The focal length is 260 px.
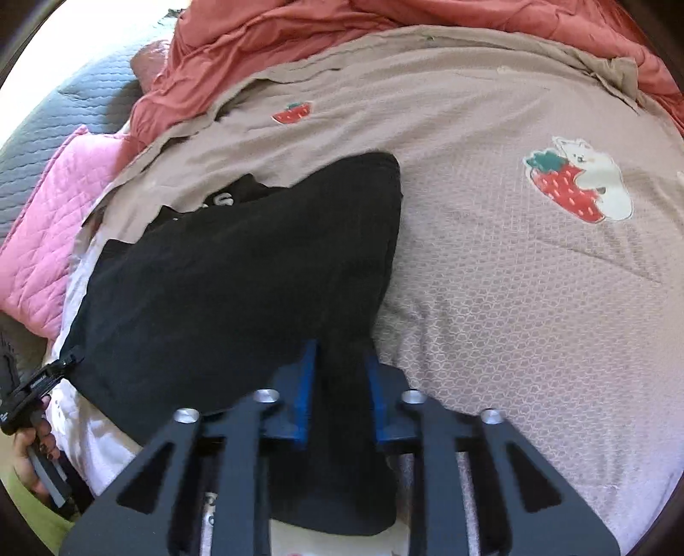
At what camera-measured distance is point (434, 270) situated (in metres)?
0.137

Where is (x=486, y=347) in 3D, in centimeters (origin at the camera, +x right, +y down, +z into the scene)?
(7.1, 3.1, 10.9)

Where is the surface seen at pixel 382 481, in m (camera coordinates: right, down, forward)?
(0.019, 0.087, 0.088)

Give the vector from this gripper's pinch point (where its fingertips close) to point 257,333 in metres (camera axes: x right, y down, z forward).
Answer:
(-0.046, -0.008, 0.009)

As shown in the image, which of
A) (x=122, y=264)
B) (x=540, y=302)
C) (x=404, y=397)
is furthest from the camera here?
(x=122, y=264)

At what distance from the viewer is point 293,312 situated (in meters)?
0.136

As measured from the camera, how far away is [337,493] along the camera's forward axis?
8.7cm

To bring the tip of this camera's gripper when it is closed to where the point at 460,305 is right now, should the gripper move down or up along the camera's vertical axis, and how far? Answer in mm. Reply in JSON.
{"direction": "up", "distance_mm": 25}

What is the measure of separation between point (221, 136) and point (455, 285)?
37.7cm

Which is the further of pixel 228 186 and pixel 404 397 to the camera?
pixel 228 186

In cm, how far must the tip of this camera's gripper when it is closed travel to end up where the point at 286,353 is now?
2.9

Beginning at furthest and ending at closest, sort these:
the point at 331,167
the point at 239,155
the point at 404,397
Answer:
1. the point at 239,155
2. the point at 331,167
3. the point at 404,397

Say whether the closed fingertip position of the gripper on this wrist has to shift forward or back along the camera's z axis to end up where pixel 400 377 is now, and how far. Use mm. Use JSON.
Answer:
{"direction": "back", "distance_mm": 38}

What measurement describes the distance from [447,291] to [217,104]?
48.4 cm

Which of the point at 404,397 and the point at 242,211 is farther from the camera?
the point at 242,211

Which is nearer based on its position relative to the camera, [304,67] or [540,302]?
[540,302]

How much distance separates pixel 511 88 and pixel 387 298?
0.274 meters

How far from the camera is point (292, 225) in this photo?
6.25 inches

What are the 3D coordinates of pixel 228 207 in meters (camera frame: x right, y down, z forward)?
(-0.092, -0.062, 0.199)

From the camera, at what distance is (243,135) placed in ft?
0.931

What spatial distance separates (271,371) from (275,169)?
187 millimetres

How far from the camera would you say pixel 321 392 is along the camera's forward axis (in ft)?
0.364

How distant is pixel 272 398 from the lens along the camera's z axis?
76 mm

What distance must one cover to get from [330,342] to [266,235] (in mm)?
82

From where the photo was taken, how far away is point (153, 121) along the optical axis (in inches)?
16.15

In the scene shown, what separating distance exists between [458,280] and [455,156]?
0.330ft

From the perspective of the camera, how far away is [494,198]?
140mm
